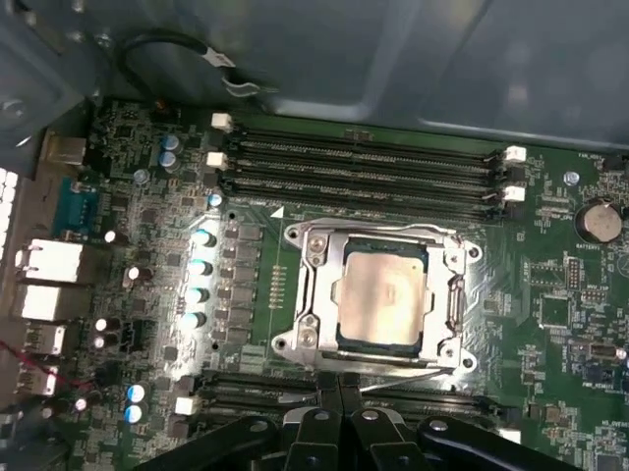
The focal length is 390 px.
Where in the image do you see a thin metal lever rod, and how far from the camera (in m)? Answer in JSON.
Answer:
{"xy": [406, 380], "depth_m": 0.191}

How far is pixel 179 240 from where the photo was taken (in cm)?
19.8

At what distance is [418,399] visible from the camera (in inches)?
7.49

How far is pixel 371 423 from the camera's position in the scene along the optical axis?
4.22 inches

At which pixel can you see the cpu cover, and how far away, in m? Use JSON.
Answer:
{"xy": [319, 295], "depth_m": 0.191}

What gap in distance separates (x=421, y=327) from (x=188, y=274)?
0.389ft

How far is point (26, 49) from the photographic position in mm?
126

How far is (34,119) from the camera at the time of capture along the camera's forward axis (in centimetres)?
14.6

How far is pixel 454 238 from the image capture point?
0.20 m

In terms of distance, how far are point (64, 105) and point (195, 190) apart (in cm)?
6.8

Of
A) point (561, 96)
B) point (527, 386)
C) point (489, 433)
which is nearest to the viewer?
point (489, 433)

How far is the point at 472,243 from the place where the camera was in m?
0.20

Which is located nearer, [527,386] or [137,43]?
[137,43]

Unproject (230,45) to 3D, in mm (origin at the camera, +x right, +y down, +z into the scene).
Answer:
(-34, -80, 160)

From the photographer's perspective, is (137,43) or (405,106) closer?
(137,43)

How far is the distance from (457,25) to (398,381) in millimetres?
155

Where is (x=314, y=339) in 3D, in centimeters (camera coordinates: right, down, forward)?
(0.1, 4.8, 18.9)

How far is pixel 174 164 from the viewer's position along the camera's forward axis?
19.6 centimetres

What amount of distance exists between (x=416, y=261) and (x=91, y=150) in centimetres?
16.5
